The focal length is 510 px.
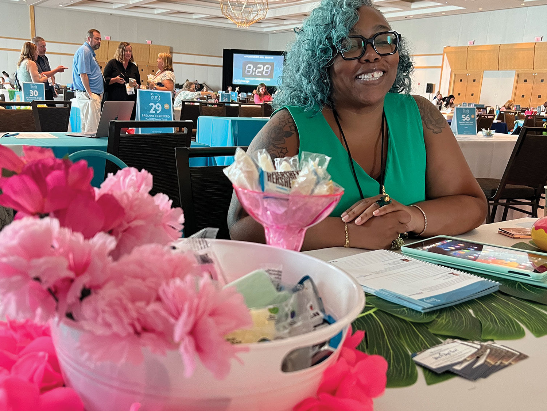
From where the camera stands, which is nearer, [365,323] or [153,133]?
[365,323]

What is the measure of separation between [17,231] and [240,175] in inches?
17.0

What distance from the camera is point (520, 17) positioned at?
602 inches

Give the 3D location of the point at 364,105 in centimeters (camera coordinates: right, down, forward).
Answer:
(28, -31, 159)

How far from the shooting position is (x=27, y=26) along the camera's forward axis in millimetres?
17447

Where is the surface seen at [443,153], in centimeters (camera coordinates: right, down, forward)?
(55, -17, 168)

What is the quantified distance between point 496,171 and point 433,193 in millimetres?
3528

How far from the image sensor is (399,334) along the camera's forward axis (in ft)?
2.41

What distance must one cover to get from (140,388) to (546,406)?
461 millimetres

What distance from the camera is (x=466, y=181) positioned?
164cm

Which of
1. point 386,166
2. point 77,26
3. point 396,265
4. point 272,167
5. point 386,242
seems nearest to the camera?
point 272,167

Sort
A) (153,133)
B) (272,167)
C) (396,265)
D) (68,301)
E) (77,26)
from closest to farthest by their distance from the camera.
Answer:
(68,301) → (272,167) → (396,265) → (153,133) → (77,26)

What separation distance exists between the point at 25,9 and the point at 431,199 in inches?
758

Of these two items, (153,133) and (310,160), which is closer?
(310,160)

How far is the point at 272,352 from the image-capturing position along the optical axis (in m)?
0.35

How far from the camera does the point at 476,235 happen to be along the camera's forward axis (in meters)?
1.39

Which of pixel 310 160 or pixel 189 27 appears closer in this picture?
pixel 310 160

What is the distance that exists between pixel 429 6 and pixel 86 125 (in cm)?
1355

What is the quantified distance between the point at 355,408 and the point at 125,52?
6.89 meters

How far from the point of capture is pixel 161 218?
1.26 ft

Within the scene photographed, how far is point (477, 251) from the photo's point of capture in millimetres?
1142

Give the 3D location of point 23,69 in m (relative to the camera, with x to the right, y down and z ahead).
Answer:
(-3.26, -1.77, 6.50)

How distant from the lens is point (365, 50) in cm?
150
